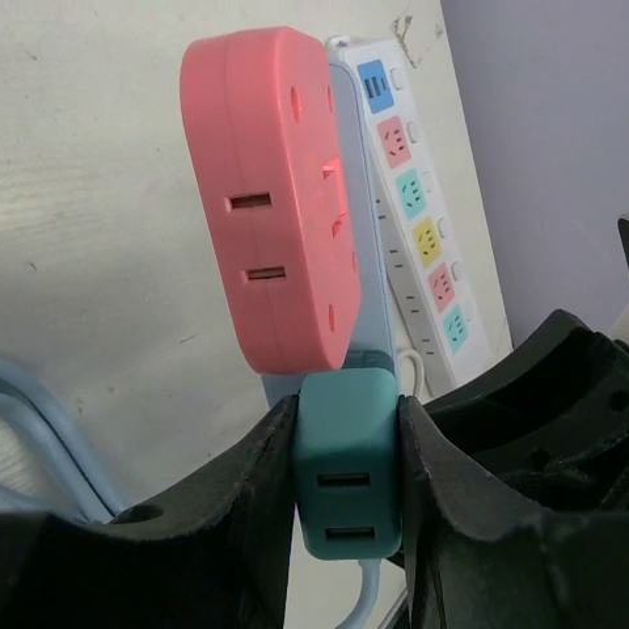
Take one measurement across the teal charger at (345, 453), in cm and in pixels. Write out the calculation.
Real span ~ 4.8 cm
Edge pixels: (344, 369), (348, 559)
Span in the image = sqrt((348 - 344)**2 + (559 - 369)**2) = 190 px
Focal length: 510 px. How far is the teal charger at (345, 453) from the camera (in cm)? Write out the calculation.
Depth = focal length * real span / span in the image = 510 * 4.8 / 190 = 12.9 cm
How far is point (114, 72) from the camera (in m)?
0.253
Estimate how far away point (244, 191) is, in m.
0.092
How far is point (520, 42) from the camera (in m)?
0.545
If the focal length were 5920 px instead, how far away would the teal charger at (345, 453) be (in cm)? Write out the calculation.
Depth = focal length * real span / span in the image = 5920 * 4.8 / 190 = 149.6 cm
